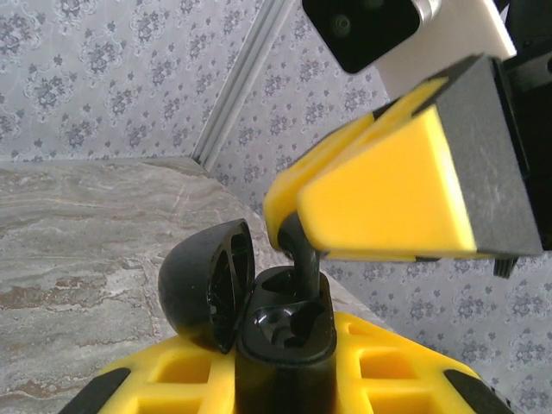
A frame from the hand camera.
Operator: How far apart are the spot at pixel (48,141) and the spot at pixel (422,196) in real space, point to point? Answer in a sentence.
Robot: The actual distance between the spot at pixel (48,141) and the spot at pixel (422,196) is close to 58.9 cm.
Operator: Quick one: depth of the spot at pixel (272,31)? Answer in a sentence.
Robot: The distance between the lens and the spot at pixel (272,31) is 71.4 cm.
Operator: Measure how far the spot at pixel (266,177) and the spot at pixel (272,31) are from each other. Answer in a sentence.
Robot: The vector from the spot at pixel (266,177) to the spot at pixel (272,31) has a length of 31.2 cm.
Operator: Is it the spot at pixel (287,304) or the spot at pixel (491,380) that's farther from the camera? Answer in a sentence.
Robot: Of the spot at pixel (287,304) and the spot at pixel (491,380), the more distant from the viewpoint is the spot at pixel (491,380).
Operator: Depth estimate for the spot at pixel (266,177), please. Answer in a sentence.
Robot: The scene depth at the spot at pixel (266,177) is 78.1 cm.
Operator: The spot at pixel (422,196) vs the spot at pixel (48,141), which is nearer the lens? Answer in a sentence.
Robot: Of the two, the spot at pixel (422,196) and the spot at pixel (48,141), the one nearest the camera is the spot at pixel (422,196).
Operator: Along the viewing direction, how far away is the spot at pixel (204,293)? Tell me briefly.
Robot: The depth of the spot at pixel (204,293) is 6.2 cm.
